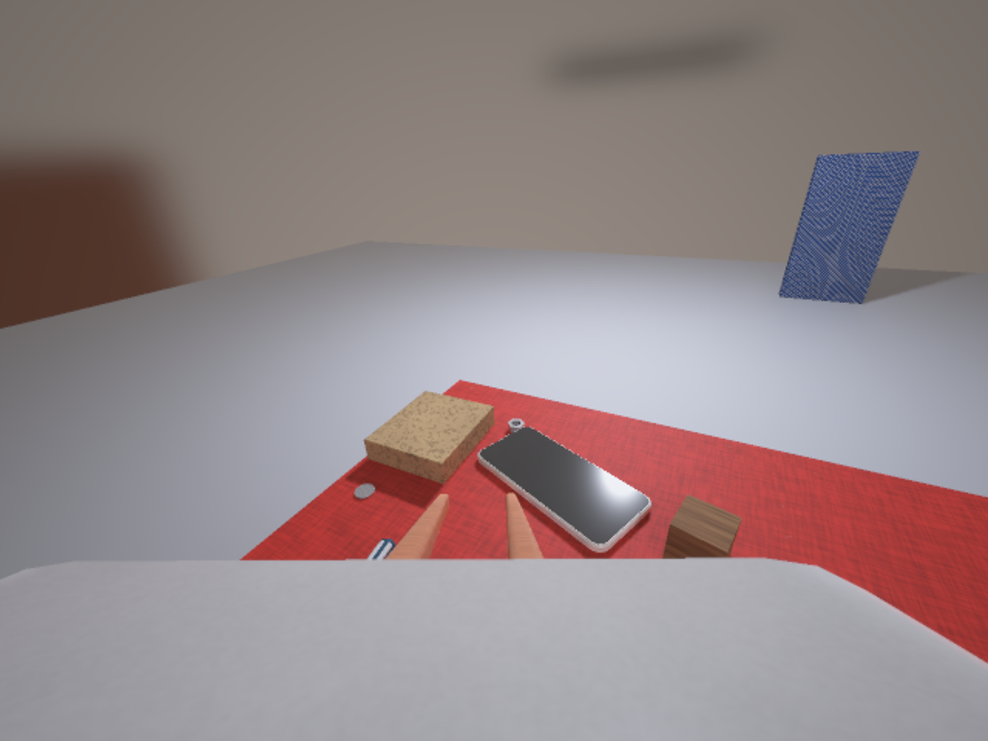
Is the cube at pixel (x=701, y=531) sitting left or right of the fingertips?
right

Is the nut at pixel (x=514, y=425) sitting left or right of the fingertips?
right

Is point (x=914, y=545) sitting left or right of the fingertips?
right

Is the box at pixel (x=431, y=436) sitting left or right of the fingertips?
left

Is the coin at pixel (x=365, y=491) sitting left or right of the fingertips?
left

